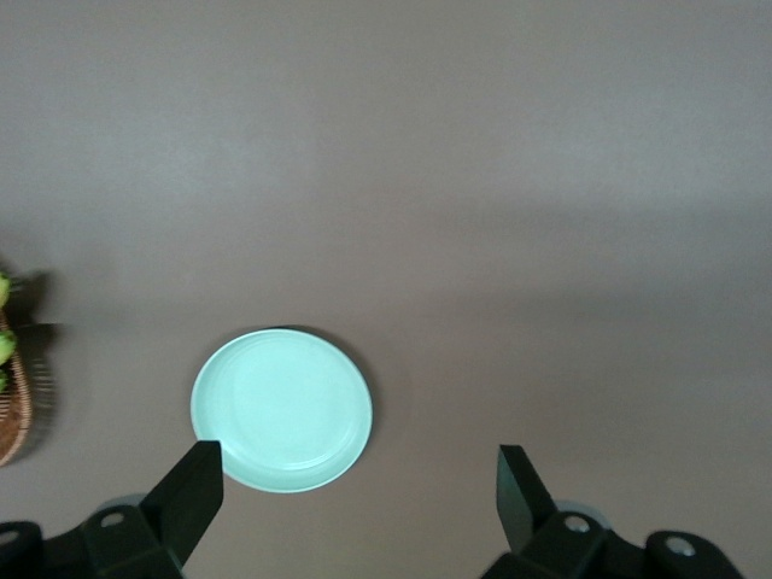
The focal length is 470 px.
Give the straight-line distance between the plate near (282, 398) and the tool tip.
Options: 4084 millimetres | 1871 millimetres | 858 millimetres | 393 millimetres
393 millimetres
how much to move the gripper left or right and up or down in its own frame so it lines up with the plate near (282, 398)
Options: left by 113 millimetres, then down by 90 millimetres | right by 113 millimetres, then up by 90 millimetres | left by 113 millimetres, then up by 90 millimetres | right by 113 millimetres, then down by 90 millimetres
left by 113 millimetres, then down by 90 millimetres
